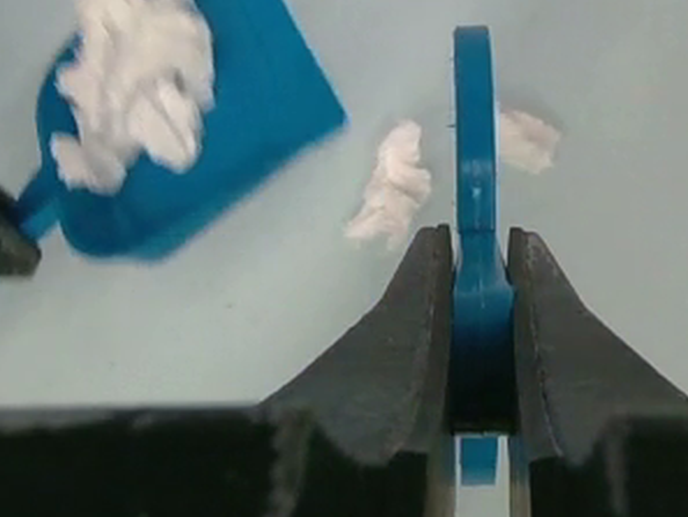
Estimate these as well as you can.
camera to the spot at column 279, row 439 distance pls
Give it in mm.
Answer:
37 millimeters
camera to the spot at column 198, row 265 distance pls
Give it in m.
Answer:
0.563 meters
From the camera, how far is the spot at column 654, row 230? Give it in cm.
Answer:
50.6 centimeters
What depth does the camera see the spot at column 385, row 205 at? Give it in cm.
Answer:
55.0 centimeters
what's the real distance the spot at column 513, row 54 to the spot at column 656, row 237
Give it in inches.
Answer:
6.2 inches
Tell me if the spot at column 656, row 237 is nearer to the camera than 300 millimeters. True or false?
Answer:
false
